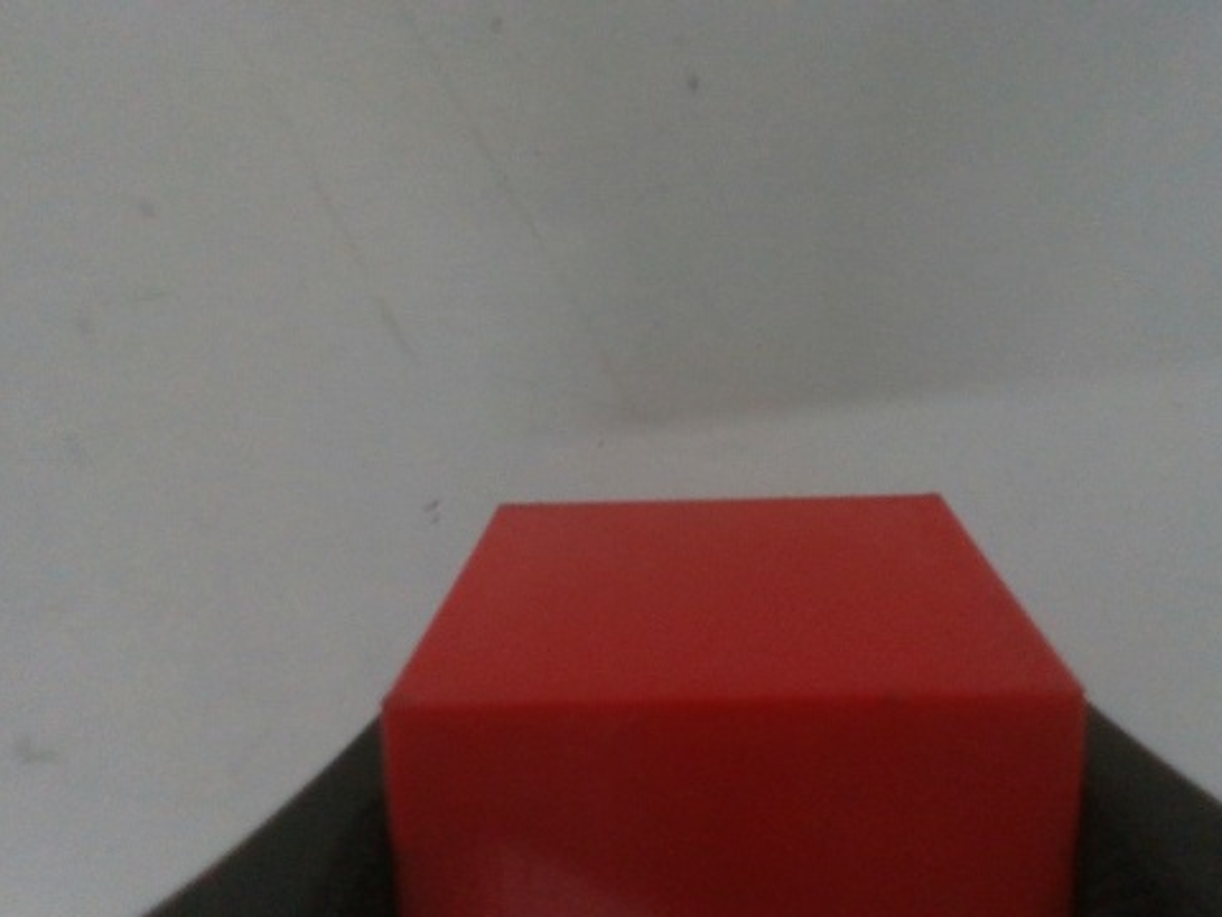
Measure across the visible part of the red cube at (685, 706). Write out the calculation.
Physical size ~ 5.7 cm
Edges: (385, 706), (1085, 706)
Apparent size = 1085 - 385 = 700 px
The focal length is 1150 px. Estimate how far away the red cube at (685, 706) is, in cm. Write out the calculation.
Distance from the camera = focal length * physical size / apparent size = 1150 * 5.7 / 700 = 9.4 cm
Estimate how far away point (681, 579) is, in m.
0.121
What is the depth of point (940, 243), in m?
0.173
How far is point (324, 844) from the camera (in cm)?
8.3
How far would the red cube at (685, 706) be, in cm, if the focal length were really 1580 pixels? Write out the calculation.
Distance from the camera = focal length * physical size / apparent size = 1580 * 5.7 / 700 = 12.9 cm
